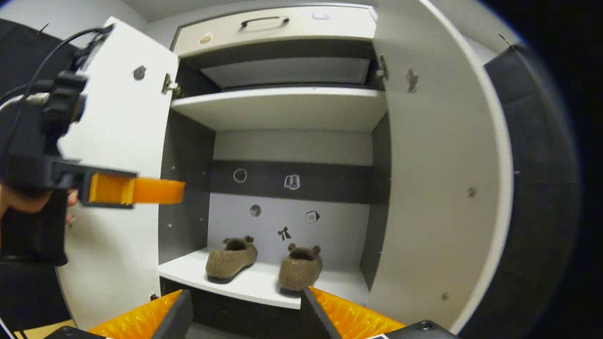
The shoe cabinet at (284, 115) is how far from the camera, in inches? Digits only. 22.8
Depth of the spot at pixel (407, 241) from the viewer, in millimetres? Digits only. 251
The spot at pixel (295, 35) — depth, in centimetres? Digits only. 44.0
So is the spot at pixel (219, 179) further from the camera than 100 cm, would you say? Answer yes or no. no
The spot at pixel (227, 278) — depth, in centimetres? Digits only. 42.8
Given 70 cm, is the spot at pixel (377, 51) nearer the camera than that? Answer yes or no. yes
